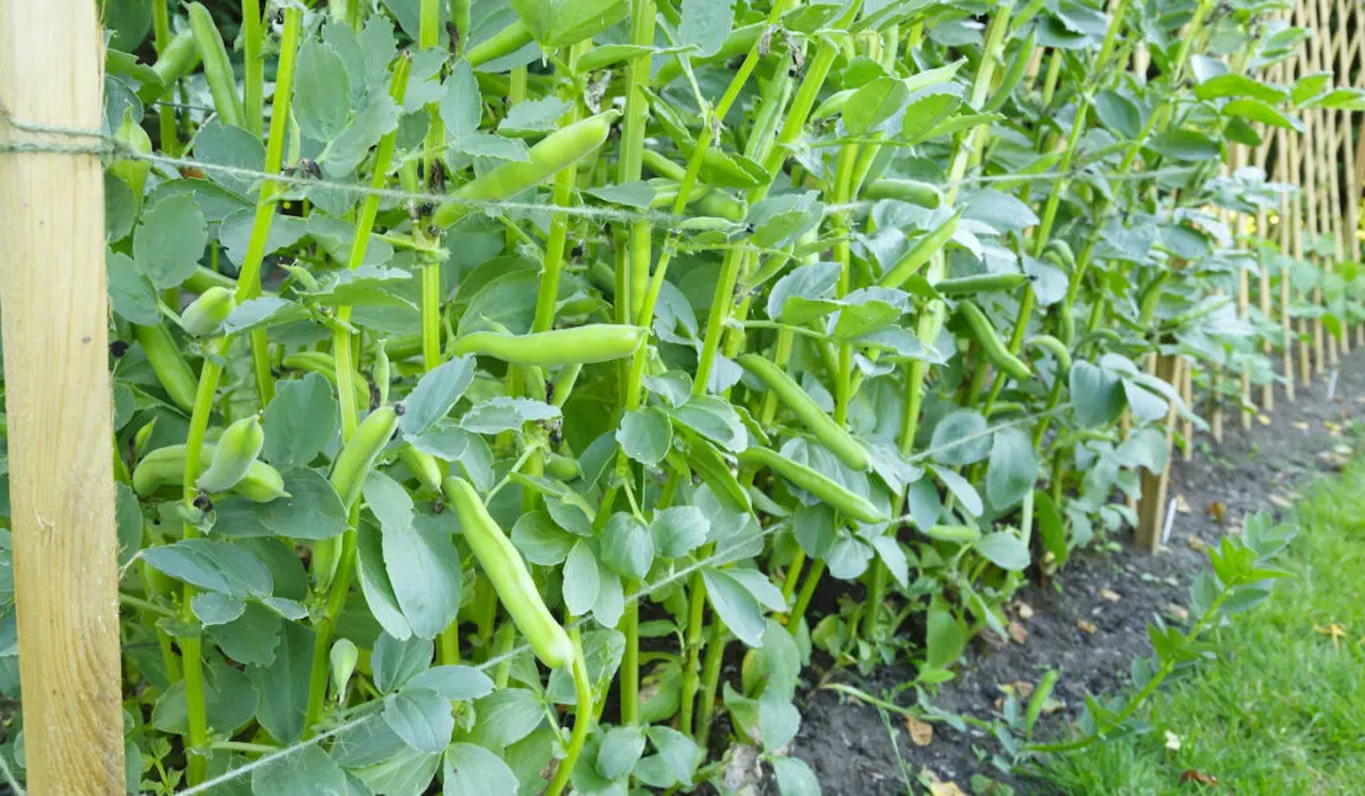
the depth at the wooden stake at (1163, 478), in inches?
=> 88.5
Give me the depth of the green leaf at (212, 567). Measure in inches.
=> 33.7
Need depth of the spot at (300, 428) from the camera. Measure in inches.
=> 35.4
Give me the depth of the green bean pod at (556, 346). Measure in inches.
=> 36.3
